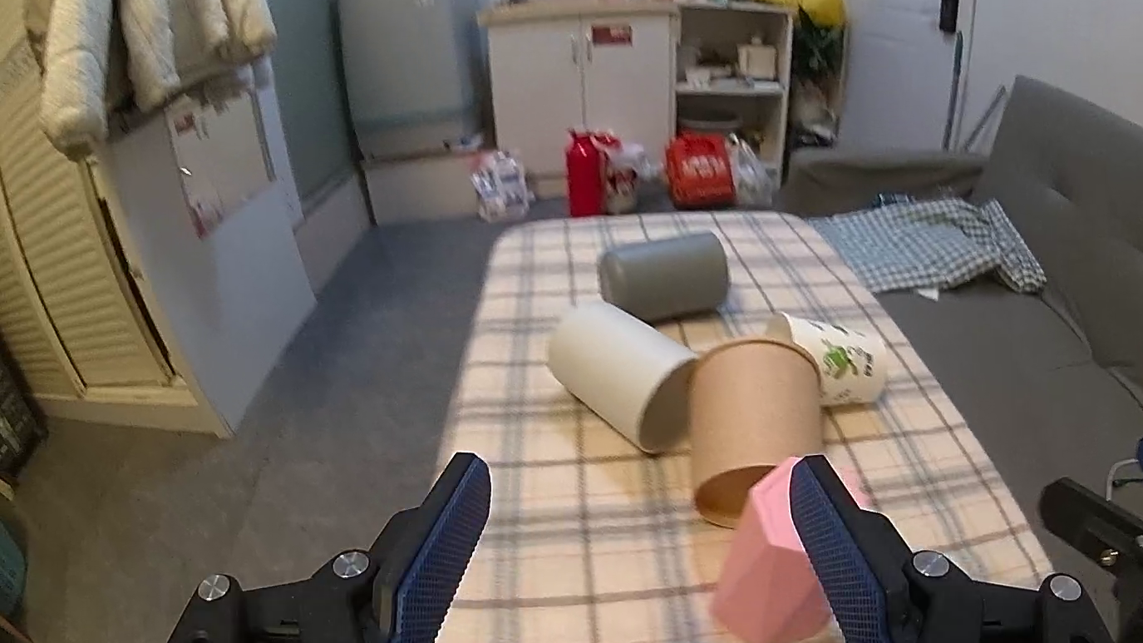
Suppose the frame were flipped horizontally; would the printed paper cup @ x=841, y=359 then be rightward of the grey cup @ x=667, y=274? no
Copying the photo's arrangement of the printed paper cup @ x=841, y=359 and the grey cup @ x=667, y=274 onto a shelf, which side would the printed paper cup @ x=841, y=359 occupy, left or right? right
Which of the brown paper cup @ x=754, y=417 or the grey cup @ x=667, y=274 leaves more empty space between itself and the top of the image? the brown paper cup
Was the camera aimed too far right to have the brown paper cup @ x=754, y=417 centred? no
If depth keying removed only the more distant of the white cup @ x=621, y=376 and the pink hexagonal cup @ x=766, y=580, would the pink hexagonal cup @ x=766, y=580 stay in the picture? yes
